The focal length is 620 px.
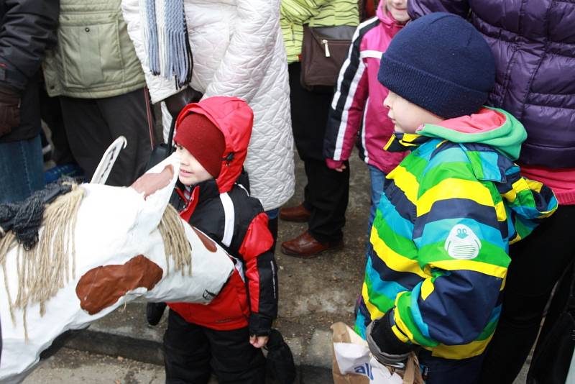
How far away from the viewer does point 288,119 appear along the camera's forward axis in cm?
283

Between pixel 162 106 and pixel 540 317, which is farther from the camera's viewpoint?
pixel 162 106

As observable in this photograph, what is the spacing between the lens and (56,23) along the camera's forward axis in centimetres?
292

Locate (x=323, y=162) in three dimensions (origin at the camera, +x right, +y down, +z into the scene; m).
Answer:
(0.20, -0.16, 3.42)

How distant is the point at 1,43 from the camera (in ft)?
9.12

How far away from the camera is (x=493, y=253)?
156 cm

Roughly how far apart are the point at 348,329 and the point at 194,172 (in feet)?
2.53

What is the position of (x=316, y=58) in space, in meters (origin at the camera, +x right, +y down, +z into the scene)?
(0.15, -0.66, 3.09)

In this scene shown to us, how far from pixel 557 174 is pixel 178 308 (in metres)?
1.43

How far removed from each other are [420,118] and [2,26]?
2022 mm

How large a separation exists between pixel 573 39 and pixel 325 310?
1868 millimetres

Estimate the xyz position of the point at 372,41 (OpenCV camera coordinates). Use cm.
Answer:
(37, -66, 272)

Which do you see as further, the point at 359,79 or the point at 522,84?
the point at 359,79

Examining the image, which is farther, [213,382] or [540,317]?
[213,382]

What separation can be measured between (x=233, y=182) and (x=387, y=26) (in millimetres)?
995

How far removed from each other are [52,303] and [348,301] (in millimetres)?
1985

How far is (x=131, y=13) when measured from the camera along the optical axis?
2.69 m

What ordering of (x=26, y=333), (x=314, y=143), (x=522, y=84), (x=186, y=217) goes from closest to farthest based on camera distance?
(x=26, y=333) → (x=522, y=84) → (x=186, y=217) → (x=314, y=143)

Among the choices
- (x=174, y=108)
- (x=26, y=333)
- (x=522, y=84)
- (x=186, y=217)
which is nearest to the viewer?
(x=26, y=333)

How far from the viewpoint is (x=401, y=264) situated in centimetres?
176

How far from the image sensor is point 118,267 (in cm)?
154

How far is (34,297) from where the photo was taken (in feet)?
4.70

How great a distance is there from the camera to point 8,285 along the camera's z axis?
141 centimetres
